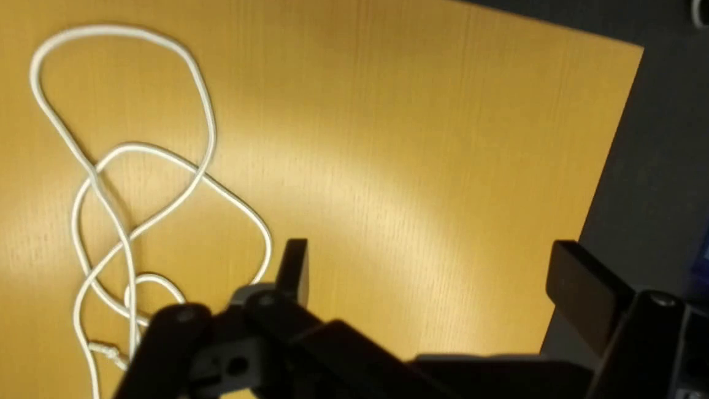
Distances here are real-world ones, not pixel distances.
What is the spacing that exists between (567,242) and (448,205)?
0.972ft

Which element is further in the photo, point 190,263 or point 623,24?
point 623,24

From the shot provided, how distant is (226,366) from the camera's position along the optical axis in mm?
111

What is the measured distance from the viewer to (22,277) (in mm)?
417

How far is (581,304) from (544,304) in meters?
0.390

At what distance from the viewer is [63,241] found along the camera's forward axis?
41.3 centimetres

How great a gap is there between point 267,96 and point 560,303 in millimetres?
314

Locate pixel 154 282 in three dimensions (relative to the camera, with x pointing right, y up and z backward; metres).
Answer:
(-0.195, -0.081, -0.437)

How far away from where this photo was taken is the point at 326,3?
38.5 centimetres

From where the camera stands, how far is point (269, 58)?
1.286ft

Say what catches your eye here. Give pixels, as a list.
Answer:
- rope [129, 237]

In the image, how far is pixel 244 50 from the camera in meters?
0.388

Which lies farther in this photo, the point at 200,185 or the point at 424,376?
the point at 200,185

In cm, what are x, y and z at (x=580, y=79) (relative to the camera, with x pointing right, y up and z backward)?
(21.3, 11.3, -42.8)

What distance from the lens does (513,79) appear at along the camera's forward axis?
0.419 m

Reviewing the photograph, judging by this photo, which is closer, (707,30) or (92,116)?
(92,116)

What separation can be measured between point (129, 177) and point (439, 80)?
0.296m

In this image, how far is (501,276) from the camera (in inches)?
18.98
